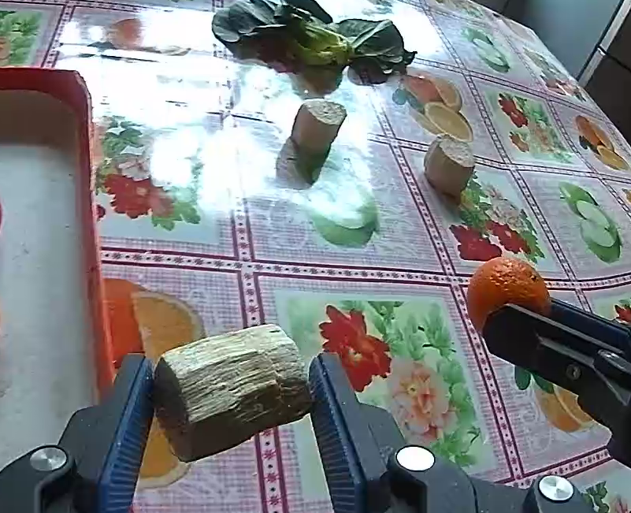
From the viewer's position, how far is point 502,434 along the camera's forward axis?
0.721 feet

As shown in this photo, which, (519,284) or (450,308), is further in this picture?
(450,308)

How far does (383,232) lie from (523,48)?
1.468 ft

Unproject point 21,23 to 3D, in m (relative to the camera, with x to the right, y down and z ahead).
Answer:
(-0.215, -0.179, 0.286)

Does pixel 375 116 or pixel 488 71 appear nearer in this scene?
pixel 375 116

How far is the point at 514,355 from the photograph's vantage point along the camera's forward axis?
159 millimetres

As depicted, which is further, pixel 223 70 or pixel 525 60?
pixel 525 60

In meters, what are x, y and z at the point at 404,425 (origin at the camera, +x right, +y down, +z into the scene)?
(0.041, 0.074, 0.204)

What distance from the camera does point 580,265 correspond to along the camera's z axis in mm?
341

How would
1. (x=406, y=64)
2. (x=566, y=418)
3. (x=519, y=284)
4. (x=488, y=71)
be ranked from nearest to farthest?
(x=519, y=284) < (x=566, y=418) < (x=406, y=64) < (x=488, y=71)

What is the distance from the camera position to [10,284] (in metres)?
0.17

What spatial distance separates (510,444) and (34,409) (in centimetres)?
21.6

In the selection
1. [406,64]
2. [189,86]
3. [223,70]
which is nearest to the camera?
[189,86]

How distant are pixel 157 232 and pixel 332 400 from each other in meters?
0.15

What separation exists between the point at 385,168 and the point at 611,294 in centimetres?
20.8

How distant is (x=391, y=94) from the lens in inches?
15.27

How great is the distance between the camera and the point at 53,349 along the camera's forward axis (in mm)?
166

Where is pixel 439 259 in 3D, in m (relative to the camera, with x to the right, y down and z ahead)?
(0.075, 0.002, 0.284)

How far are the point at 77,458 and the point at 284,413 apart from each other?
0.166ft

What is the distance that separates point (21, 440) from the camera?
14.0 centimetres

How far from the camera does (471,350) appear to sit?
24.7cm

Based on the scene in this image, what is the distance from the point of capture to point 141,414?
3.83 inches

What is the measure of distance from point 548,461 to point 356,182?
0.20 meters
